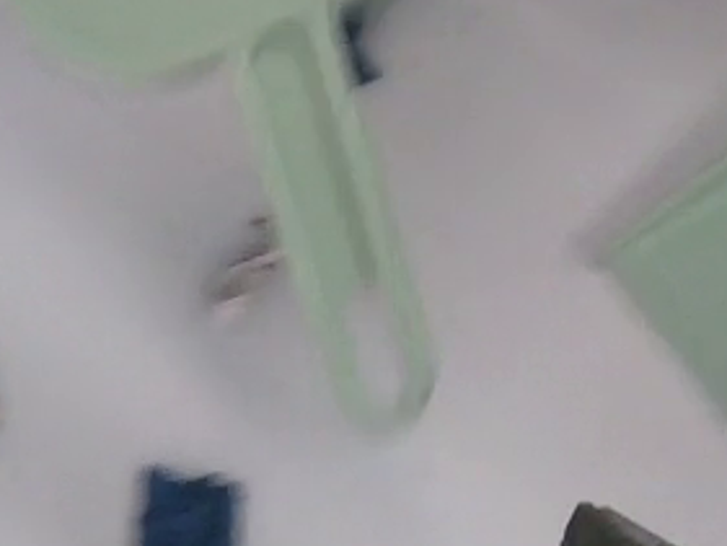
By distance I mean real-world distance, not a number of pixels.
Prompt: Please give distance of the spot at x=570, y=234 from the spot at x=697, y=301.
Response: 5.7 cm

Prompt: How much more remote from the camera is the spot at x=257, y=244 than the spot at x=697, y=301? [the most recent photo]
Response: 9.0 cm

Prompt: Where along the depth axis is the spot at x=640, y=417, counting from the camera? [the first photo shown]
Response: 40.1 cm

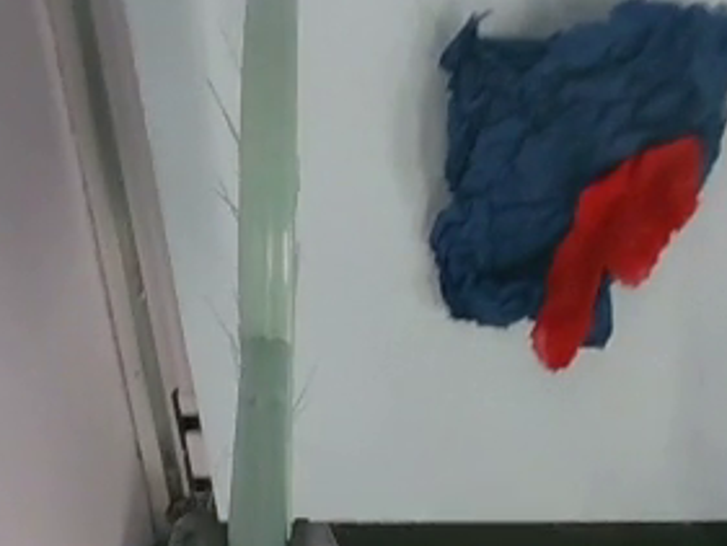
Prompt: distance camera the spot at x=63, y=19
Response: 39.9 cm

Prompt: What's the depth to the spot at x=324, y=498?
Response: 41.3 cm

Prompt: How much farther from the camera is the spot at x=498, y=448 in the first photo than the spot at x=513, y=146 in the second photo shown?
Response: 7.5 cm

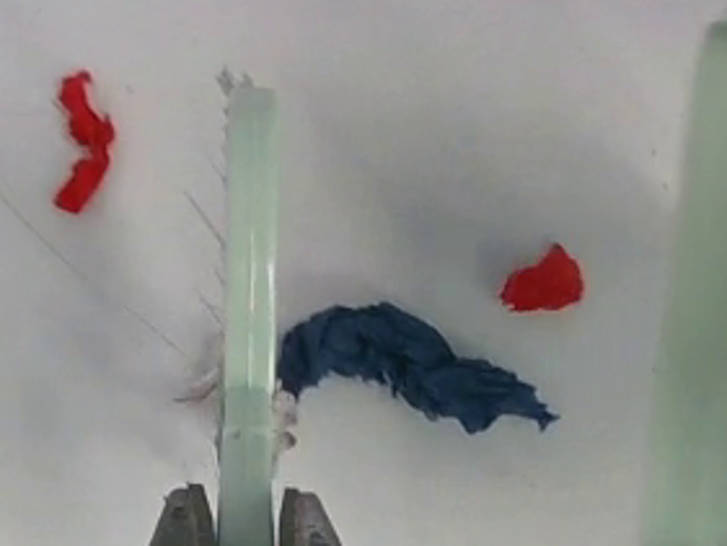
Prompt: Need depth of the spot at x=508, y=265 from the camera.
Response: 40.1 cm

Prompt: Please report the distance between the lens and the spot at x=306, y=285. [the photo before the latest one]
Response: 38.8 cm

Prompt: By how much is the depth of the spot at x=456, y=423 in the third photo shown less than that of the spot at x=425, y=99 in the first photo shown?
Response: 7.7 cm

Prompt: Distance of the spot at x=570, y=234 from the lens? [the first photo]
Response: 42.7 cm

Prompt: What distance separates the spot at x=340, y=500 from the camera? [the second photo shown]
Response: 41.1 cm

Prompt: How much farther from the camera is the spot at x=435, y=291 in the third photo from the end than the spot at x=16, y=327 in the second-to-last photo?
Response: 6.1 cm

